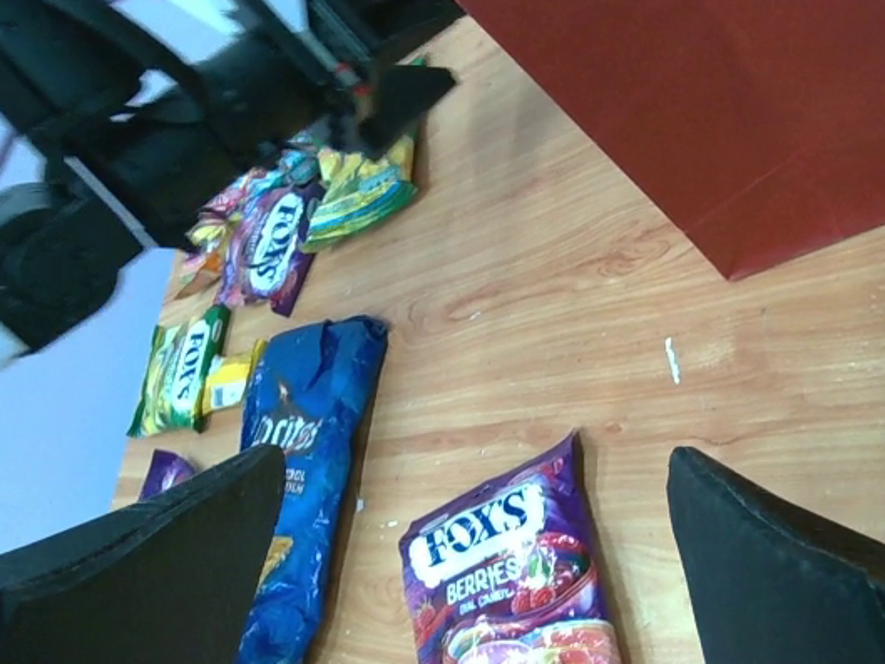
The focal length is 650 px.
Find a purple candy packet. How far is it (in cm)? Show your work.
Pixel: (266, 266)
Edge pixels: (259, 300), (286, 186)
Apparent size = √((286 - 259)² + (300 - 186)²) = 117 px
True size ≈ 11.6 cm
Distance = focal length · true size / apparent size = 650 · 11.6 / 117 = 64.4 cm
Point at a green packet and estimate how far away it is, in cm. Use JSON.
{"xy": [184, 347], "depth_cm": 69.0}
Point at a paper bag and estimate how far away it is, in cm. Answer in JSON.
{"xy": [792, 116], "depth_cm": 22.5}
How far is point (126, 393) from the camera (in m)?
0.849
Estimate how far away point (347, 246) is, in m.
0.587
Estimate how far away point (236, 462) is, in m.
0.128
